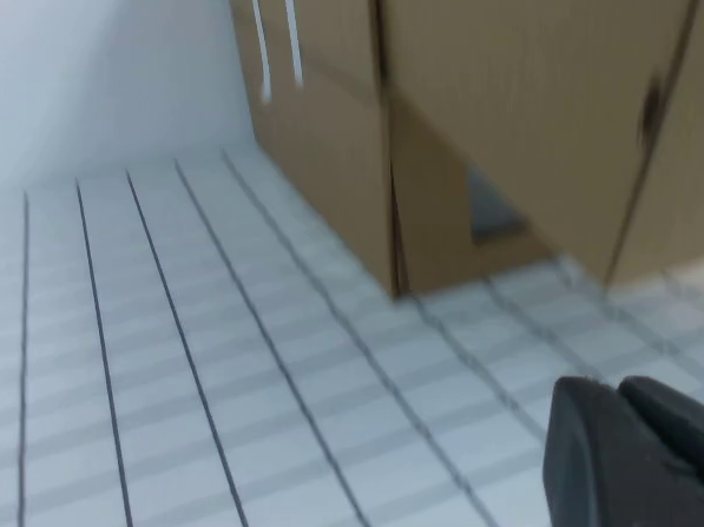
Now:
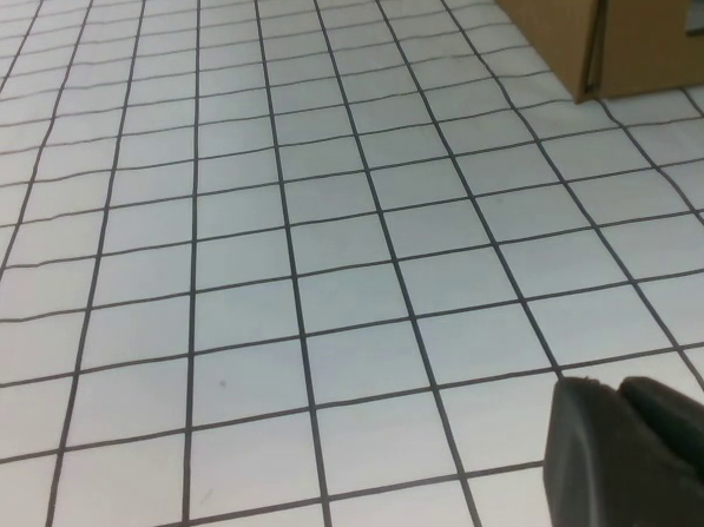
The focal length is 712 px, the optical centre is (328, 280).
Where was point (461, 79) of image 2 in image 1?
[290, 291]
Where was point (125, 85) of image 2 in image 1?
out of view
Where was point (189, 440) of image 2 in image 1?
out of view
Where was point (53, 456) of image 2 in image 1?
out of view
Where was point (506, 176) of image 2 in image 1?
[339, 391]
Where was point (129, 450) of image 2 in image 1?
out of view
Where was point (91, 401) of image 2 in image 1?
out of view
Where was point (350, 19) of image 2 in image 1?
[182, 237]
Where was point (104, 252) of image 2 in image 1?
out of view
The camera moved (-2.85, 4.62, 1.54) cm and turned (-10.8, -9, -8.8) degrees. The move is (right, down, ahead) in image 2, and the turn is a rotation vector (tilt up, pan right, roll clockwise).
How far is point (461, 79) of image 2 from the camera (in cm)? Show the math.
In image 1: (290, 291)
Lens distortion: small
Without the rotation = (290, 291) rotated by (10.8, 9, 8.8) degrees = (412, 158)
Parallax in y = 158 − 79 = 79 px
Pixels from centre = 158 − 280 = -122 px
Depth = (focal length × move down − pixels from centre × move ahead) / parallax = (712 × 4.62 − (-122) × 1.54) / 79 = (3289.44 − (-187.88)) / 79 = 3477.32 / 79 = 44.0 cm
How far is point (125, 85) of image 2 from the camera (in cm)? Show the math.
In image 1: out of view, so can't triangulate
Estimated depth ≈ 48.5 cm
